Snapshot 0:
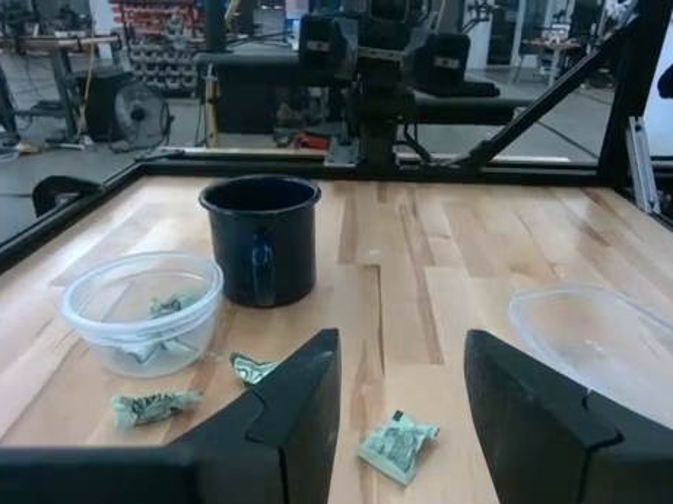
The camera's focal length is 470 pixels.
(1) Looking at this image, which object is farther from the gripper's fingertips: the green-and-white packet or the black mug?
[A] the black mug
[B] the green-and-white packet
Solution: A
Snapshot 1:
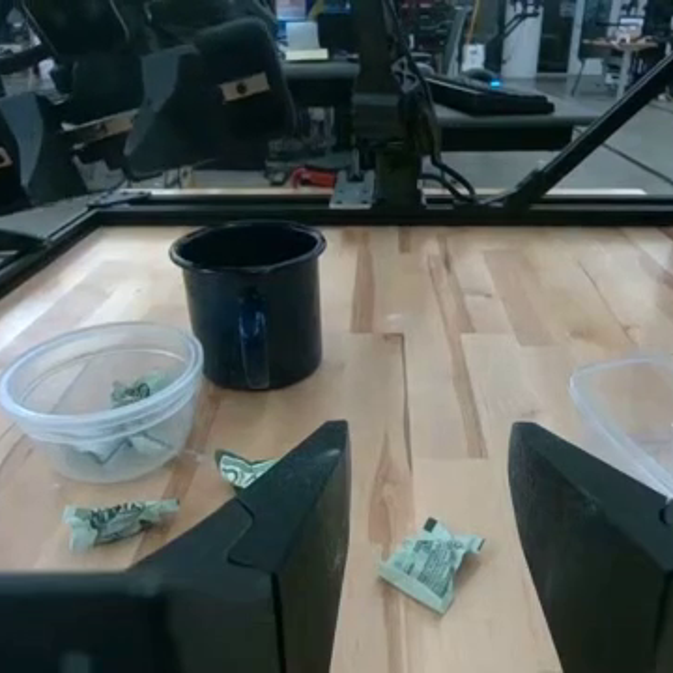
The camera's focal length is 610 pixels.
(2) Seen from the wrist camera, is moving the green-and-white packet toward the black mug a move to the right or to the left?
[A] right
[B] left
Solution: B
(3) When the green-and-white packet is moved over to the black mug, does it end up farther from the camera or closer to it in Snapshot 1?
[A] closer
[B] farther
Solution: B
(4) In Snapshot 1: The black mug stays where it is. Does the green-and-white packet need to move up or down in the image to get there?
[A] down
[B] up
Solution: B
